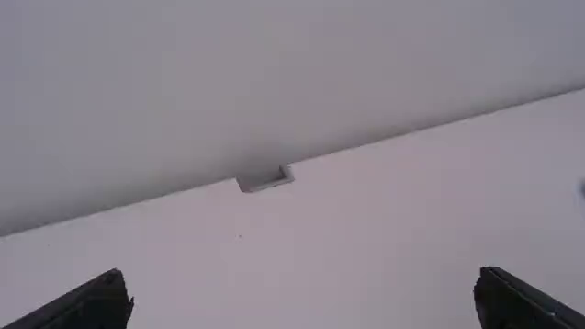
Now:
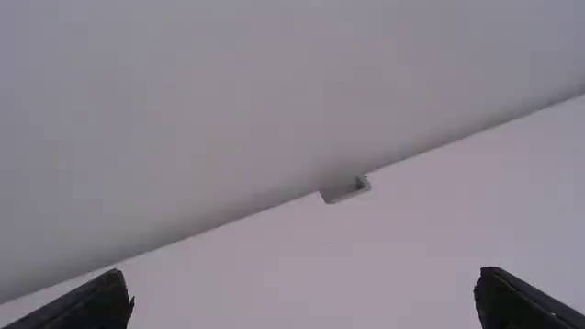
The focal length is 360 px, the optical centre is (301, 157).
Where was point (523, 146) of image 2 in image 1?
[447, 151]
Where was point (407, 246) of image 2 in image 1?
[326, 244]
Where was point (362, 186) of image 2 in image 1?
[284, 176]
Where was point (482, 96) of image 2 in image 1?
[414, 96]
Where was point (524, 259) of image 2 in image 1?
[442, 263]
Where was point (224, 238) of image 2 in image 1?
[115, 223]
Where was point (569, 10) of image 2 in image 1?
[500, 24]
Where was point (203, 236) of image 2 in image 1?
[89, 220]
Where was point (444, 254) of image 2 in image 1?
[364, 254]
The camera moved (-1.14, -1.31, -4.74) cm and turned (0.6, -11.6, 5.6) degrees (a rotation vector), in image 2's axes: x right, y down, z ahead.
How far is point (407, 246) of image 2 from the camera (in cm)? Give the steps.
In image 1: (326, 244)
Lens distortion: small
Corrected for the turn = (326, 244) rotated by (-0.6, 11.6, -5.6) degrees = (410, 245)
Disparity in x = 410 - 407 = 3 px, too small to triangulate
Estimated depth: about 40.2 cm
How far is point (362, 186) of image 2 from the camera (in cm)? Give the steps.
In image 1: (284, 176)
Lens distortion: small
Corrected for the turn = (284, 176) rotated by (-0.6, 11.6, -5.6) degrees = (359, 178)
Disparity in y = 178 - 186 = -8 px, too small to triangulate
Estimated depth: about 49.3 cm
